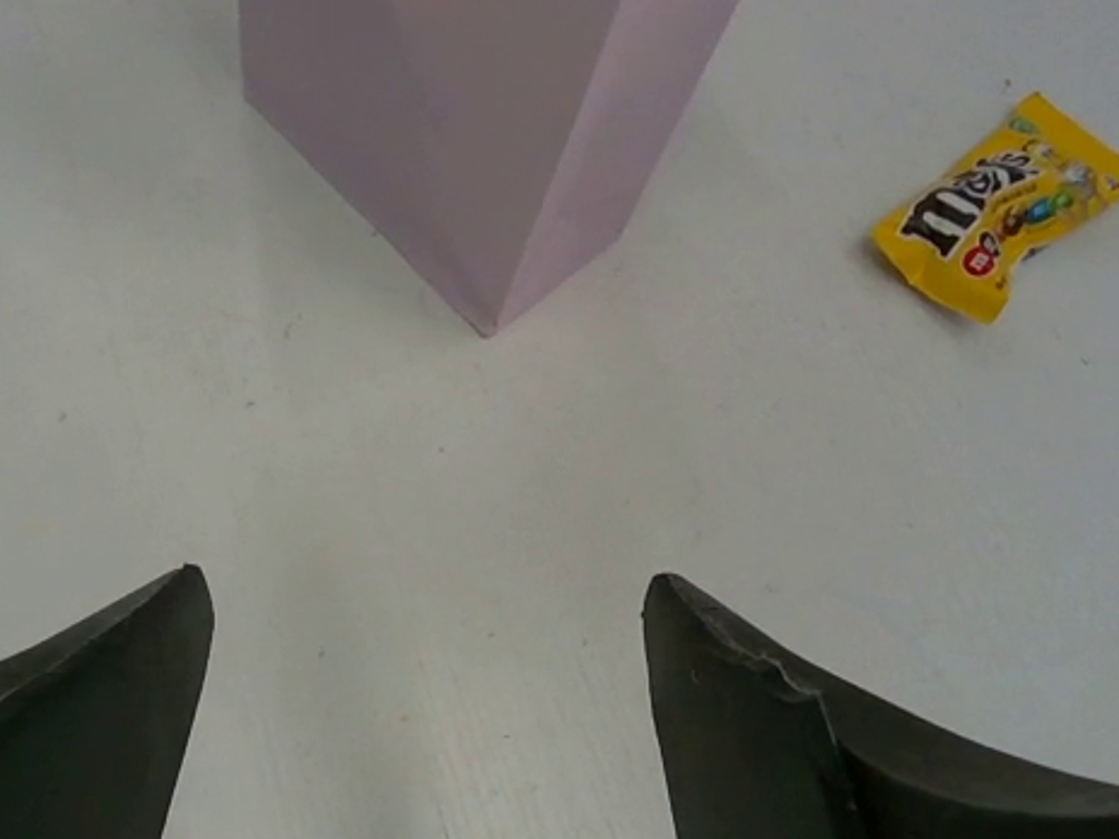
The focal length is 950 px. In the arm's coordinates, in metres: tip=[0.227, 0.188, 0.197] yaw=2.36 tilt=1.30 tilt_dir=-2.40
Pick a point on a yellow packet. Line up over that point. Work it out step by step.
Yellow packet: pixel (1040, 174)
Where the gripper would land: (349, 749)
Error right in the picture ≈ 0.283 m
Error up in the picture ≈ 0.247 m
Picture right, in the arm's axes = (cos(yaw), sin(yaw)) = (cos(2.36), sin(2.36)) = (-0.710, 0.704)
Picture up, in the arm's axes = (-sin(yaw), cos(yaw)) = (-0.704, -0.710)
Move = error right × picture right + error up × picture up = 0.283 × (-0.710, 0.704) + 0.247 × (-0.704, -0.710) = (-0.375, 0.024) m
Target = tip + move = (0.227, 0.188) + (-0.375, 0.024) = (-0.148, 0.212) m
Length of the move = √((-0.375)² + 0.024²) = 0.376 m
Lined up before the move (within 0.02 m)? 0.376 ≥ 0.02, so no
